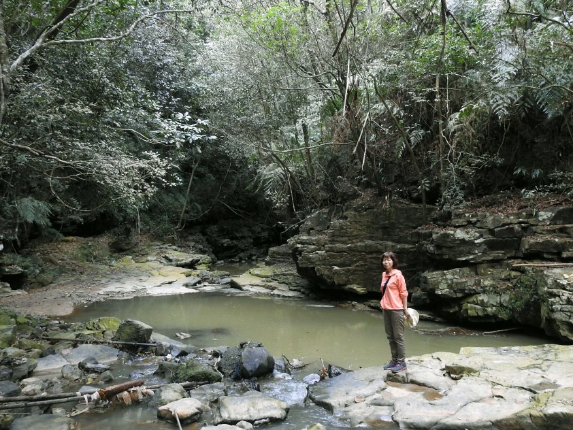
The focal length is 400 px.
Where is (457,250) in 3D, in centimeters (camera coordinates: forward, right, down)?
(912, 403, 84)

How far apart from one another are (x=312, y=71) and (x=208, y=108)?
7.38 metres

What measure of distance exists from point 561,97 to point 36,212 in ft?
54.4

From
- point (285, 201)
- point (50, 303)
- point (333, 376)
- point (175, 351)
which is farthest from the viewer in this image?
point (285, 201)

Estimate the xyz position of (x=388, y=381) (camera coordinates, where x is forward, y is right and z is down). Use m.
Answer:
(5.06, 1.32, 2.14)

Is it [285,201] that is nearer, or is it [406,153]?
[406,153]

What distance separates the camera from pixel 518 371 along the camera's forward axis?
479cm

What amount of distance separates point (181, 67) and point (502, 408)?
18673mm

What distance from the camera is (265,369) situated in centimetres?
612

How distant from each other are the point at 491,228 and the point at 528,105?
325 centimetres

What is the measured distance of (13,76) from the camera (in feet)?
23.7

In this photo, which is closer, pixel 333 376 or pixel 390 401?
pixel 390 401

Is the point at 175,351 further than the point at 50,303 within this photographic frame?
No

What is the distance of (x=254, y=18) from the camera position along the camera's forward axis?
12595 millimetres

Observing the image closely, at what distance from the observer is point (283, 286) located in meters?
13.9

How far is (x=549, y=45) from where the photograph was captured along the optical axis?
7841 millimetres

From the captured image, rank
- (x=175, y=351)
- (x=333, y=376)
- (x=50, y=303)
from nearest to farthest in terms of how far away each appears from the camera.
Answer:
(x=333, y=376) < (x=175, y=351) < (x=50, y=303)

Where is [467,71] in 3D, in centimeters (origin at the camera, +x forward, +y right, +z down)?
(973, 460, -365)

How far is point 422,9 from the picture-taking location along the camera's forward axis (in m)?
10.0

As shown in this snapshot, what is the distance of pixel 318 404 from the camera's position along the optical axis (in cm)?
487

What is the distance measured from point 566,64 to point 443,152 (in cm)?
327

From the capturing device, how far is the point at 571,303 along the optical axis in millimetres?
6570

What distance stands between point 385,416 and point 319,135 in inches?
469
